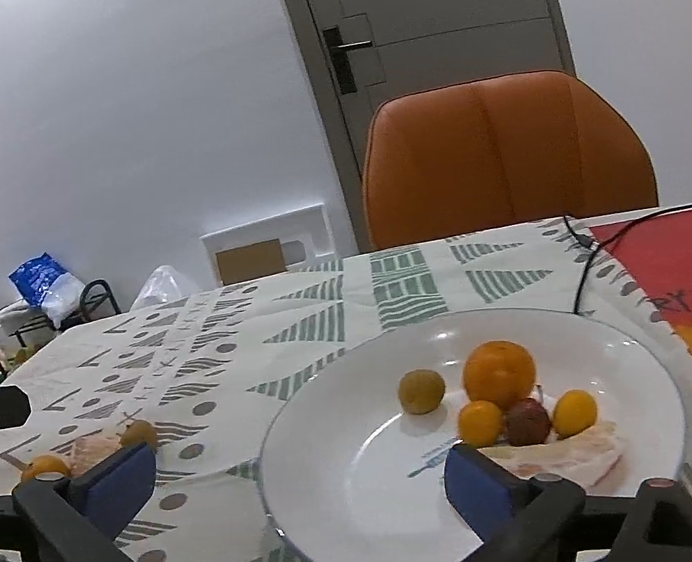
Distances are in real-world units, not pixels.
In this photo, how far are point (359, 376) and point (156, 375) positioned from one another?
22.5 centimetres

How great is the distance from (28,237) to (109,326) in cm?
168.0

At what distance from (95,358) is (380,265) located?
1.087 ft

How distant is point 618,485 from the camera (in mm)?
194

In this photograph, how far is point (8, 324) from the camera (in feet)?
6.178

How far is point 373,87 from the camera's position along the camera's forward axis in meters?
1.660

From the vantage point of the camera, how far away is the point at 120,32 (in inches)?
63.04

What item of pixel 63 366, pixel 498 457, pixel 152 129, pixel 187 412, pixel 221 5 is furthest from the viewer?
pixel 152 129

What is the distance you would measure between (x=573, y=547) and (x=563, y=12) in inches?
72.89

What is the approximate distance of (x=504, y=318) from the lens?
1.025 ft

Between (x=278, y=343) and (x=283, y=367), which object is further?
(x=278, y=343)

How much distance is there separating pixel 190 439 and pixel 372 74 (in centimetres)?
154.1

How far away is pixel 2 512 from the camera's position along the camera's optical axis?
69 millimetres

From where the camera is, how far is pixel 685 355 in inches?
10.23

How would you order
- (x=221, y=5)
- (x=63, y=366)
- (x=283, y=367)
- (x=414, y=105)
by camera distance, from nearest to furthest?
(x=283, y=367)
(x=63, y=366)
(x=414, y=105)
(x=221, y=5)

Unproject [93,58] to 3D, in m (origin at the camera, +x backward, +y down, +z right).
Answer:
(-1.637, -0.844, -0.904)

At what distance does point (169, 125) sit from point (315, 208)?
1.992ft

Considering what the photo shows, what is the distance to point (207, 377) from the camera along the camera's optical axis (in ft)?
1.336

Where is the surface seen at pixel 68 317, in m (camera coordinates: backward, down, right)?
(-1.861, 0.133, -1.099)

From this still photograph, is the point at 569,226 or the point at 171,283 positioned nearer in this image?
the point at 569,226

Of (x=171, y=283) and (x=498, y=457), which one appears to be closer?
(x=498, y=457)

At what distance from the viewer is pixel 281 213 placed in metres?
1.836

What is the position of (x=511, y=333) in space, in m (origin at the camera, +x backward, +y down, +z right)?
(-0.306, 0.030, 0.102)
